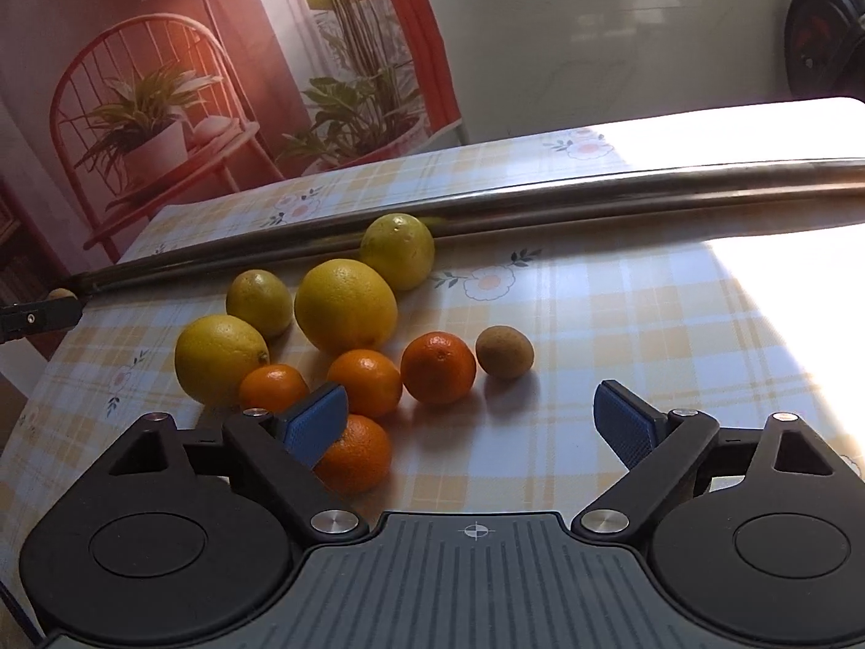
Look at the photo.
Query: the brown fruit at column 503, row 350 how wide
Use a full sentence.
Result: The real-world width of the brown fruit at column 503, row 350 is close to 2.8 centimetres.
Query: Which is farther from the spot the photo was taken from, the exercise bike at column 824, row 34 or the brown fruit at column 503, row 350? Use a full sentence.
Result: Comparing the brown fruit at column 503, row 350 and the exercise bike at column 824, row 34, the more distant object is the exercise bike.
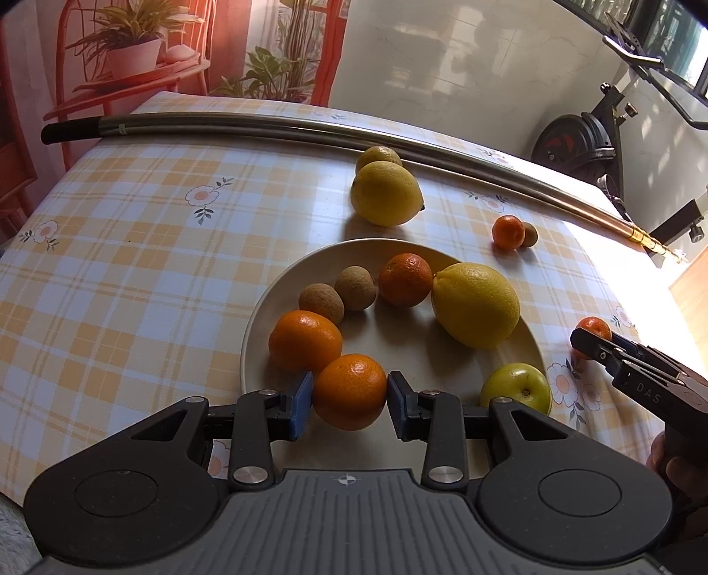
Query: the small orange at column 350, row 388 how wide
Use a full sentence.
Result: The real-world width of the small orange at column 350, row 388 is close to 3.1 centimetres.
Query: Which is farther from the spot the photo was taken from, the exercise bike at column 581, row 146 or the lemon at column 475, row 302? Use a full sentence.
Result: Comparing the lemon at column 475, row 302 and the exercise bike at column 581, row 146, the more distant object is the exercise bike.
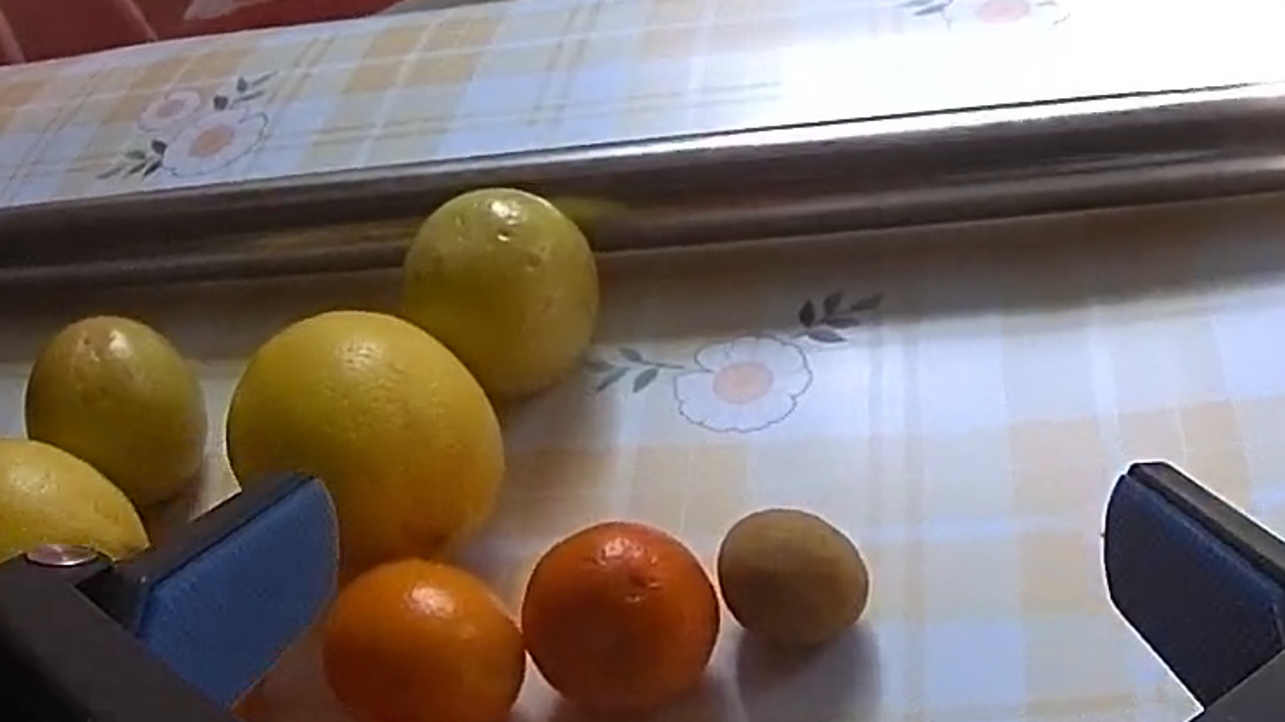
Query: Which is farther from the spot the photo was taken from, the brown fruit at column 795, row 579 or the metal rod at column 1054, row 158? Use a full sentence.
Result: Comparing the metal rod at column 1054, row 158 and the brown fruit at column 795, row 579, the more distant object is the metal rod.
